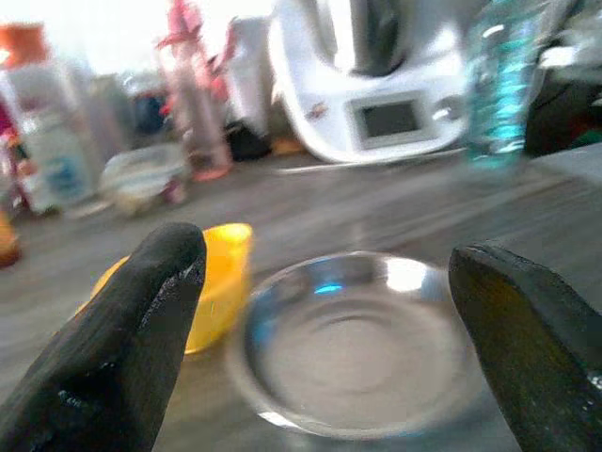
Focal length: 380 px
Prompt: So how far away from us is point (355, 305) in this picture? Answer in millimeters. Tell me briefly.
Response: That's 279 millimetres.

Prompt: So how far away from us is point (94, 219) in this picture? Answer in millimeters. Tell me briefly.
Response: That's 519 millimetres.

Prompt: So how far away from us is point (322, 241) in this picture? Answer in millimeters. Tell me briefly.
Response: That's 394 millimetres.

Prompt: So how far away from us is point (171, 178) in this picture? Answer in millimeters. Tell me briefly.
Response: That's 493 millimetres.

